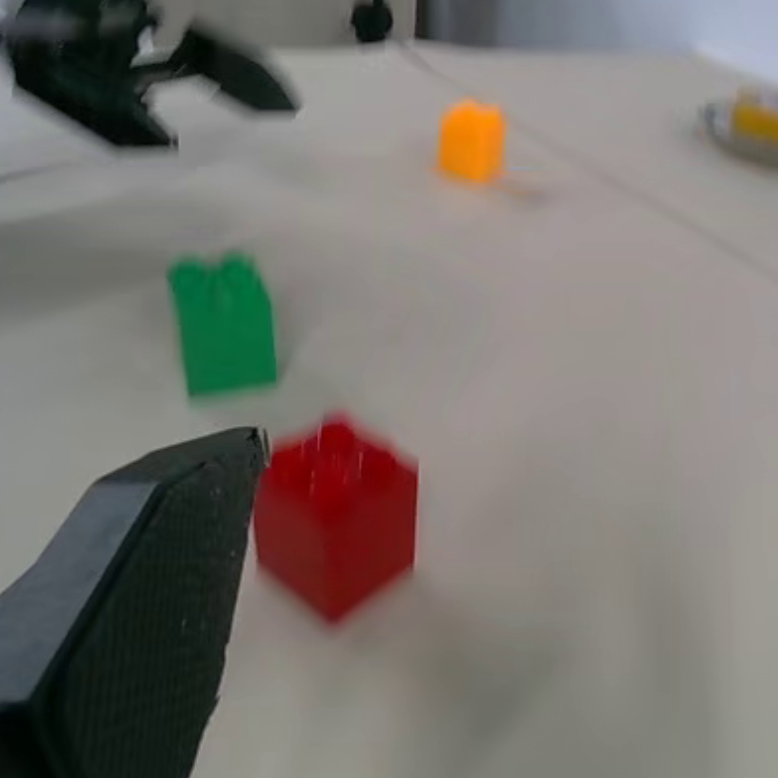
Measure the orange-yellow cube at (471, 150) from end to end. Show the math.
True size ≈ 4.8 cm
Edge pixels: (469, 178), (475, 101)
Size in the image = √((475 - 469)² + (178 - 101)²) = 77 px
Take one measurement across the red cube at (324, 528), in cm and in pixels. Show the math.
True size ≈ 4.6 cm
Edge pixels: (282, 580), (390, 450)
Size in the image = √((390 - 282)² + (580 - 450)²) = 169 px
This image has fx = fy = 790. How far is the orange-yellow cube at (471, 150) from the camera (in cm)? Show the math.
Depth = focal length × true size / size in the image = 790 × 4.8 / 77 = 49.2 cm
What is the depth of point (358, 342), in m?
0.325
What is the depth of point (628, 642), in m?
0.208
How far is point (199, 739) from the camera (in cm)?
7.9
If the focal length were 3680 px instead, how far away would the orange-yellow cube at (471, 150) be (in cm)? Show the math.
Depth = focal length × true size / size in the image = 3680 × 4.8 / 77 = 229.4 cm
